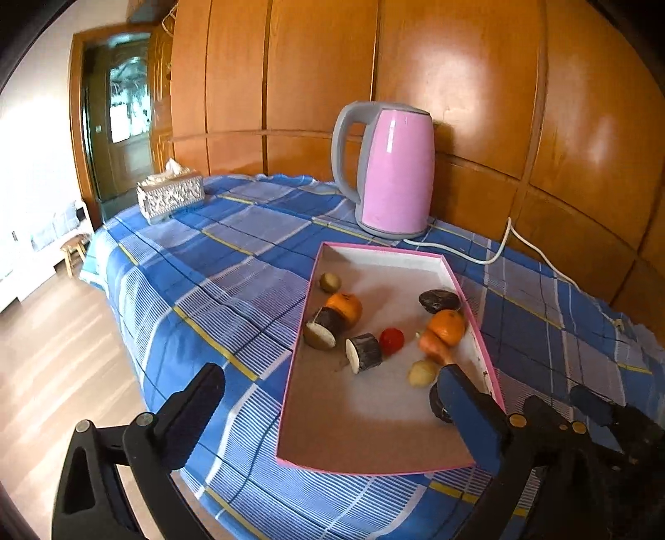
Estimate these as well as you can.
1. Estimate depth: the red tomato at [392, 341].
~24.3 centimeters
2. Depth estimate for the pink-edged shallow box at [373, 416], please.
~19.8 centimeters
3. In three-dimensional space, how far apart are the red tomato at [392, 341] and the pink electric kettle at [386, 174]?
~28.5 centimeters
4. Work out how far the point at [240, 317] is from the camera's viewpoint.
~28.1 centimeters
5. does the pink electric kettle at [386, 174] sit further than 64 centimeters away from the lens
Nope
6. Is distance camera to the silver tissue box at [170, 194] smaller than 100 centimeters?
Yep
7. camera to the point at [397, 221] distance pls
~42.9 centimeters
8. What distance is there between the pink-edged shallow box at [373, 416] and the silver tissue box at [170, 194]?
~62.0 centimeters
